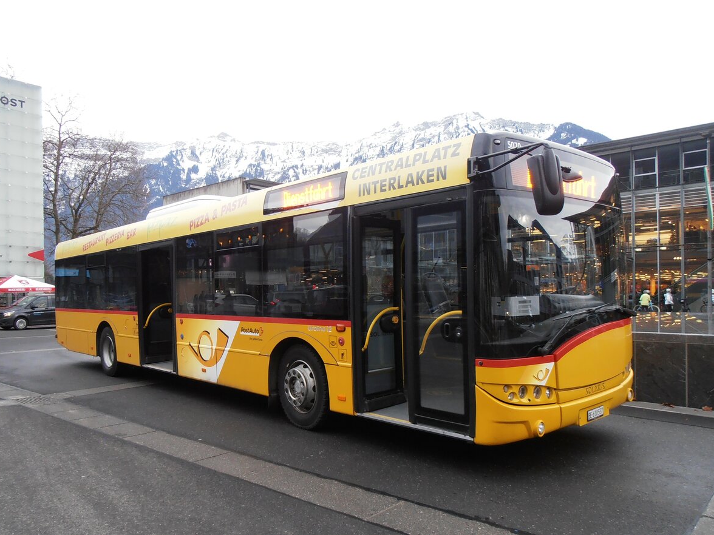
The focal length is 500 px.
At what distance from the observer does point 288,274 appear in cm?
624

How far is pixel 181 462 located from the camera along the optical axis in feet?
16.6

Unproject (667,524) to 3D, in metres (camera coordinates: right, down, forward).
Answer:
(2.23, 1.85, 3.56)

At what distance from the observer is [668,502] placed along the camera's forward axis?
12.8 feet

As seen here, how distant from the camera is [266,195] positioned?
6.75 m

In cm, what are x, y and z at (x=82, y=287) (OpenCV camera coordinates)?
(-617, 44, 1109)

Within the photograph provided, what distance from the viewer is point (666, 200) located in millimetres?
25742

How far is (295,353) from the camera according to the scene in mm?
6151

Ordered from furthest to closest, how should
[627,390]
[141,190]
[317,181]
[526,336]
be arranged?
1. [141,190]
2. [317,181]
3. [627,390]
4. [526,336]

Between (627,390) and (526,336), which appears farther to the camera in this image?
(627,390)

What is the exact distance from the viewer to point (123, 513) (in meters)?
3.91

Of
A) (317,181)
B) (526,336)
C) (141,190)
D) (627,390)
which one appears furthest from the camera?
(141,190)

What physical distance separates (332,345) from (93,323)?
7540 millimetres

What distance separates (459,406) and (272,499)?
1.80 meters

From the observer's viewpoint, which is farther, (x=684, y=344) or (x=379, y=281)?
(x=684, y=344)

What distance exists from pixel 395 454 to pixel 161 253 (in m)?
5.82

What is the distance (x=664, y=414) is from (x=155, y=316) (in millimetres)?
8342

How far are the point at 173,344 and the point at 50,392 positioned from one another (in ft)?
8.50

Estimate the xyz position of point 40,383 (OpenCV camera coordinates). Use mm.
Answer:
(-6341, 2316, 9899)

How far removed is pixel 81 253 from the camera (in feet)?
36.8

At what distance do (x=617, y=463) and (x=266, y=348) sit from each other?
415 centimetres

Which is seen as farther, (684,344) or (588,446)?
(684,344)

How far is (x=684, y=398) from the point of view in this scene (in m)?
6.63
